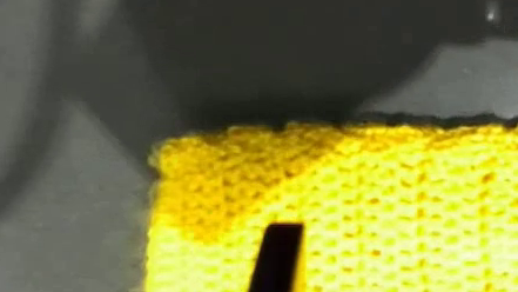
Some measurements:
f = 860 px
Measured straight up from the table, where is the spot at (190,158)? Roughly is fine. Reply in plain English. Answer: It's 0.02 metres up.
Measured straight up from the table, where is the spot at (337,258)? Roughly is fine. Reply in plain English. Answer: Its height is 0.02 metres.
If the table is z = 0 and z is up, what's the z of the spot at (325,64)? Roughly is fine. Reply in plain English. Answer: Its height is 0.00 metres.
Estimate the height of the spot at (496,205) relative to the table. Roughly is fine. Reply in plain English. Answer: It's 0.02 metres up.
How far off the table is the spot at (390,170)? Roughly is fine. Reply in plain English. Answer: It's 0.02 metres up.
